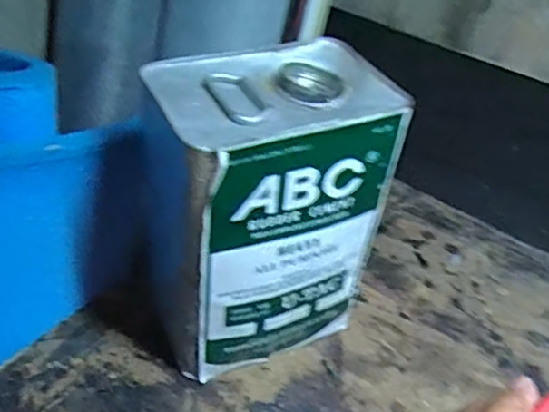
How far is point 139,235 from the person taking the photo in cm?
48.9

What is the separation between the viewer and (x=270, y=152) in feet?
1.096

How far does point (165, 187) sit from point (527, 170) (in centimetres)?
40.9

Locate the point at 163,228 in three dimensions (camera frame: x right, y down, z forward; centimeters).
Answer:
(-9.7, 2.0, 49.7)

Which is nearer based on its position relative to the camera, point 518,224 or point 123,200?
point 123,200

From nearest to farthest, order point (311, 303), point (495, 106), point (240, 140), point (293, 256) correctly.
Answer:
point (240, 140), point (293, 256), point (311, 303), point (495, 106)

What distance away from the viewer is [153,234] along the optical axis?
496 millimetres

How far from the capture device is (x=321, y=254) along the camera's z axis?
0.414m

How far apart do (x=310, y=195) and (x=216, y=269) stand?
7.9cm

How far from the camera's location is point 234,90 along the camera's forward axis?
0.382 metres

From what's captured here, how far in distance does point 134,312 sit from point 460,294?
0.309 metres

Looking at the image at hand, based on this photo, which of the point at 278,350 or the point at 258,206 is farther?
the point at 278,350

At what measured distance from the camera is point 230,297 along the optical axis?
1.312 ft

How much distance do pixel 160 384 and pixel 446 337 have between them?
25.3cm

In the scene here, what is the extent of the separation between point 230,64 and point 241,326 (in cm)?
19.1

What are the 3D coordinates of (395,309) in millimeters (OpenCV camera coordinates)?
(112, 96, 539)

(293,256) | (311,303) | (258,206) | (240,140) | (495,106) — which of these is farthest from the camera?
(495,106)

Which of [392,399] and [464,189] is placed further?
[464,189]

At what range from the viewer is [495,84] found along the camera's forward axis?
64.4 cm

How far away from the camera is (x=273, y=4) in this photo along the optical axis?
55.5cm

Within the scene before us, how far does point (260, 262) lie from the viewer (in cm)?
39.1

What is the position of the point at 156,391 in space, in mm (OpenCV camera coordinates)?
(-94, 147, 449)

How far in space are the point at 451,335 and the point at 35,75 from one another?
41.0 cm
